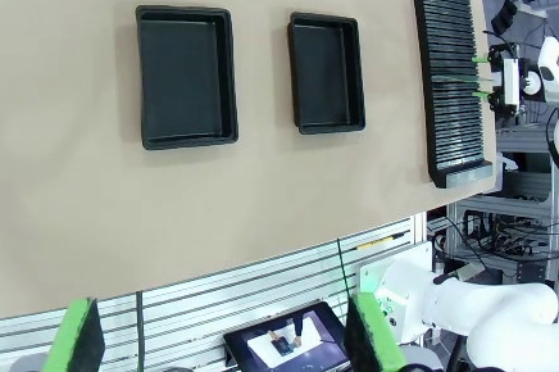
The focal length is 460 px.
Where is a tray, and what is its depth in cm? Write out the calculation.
Location: (187, 64)
Edge pixels: (141, 78), (232, 74)
Size in pixels = sqrt((232 - 141)^2 + (78 - 74)^2) = 91 px
Physical size: about 12.8 cm
Depth = focal length * physical size / size in pixels = 460 * 12.8 / 91 = 64.7 cm
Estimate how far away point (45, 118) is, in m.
0.557
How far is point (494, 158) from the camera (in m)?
0.980
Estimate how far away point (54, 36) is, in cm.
55.4
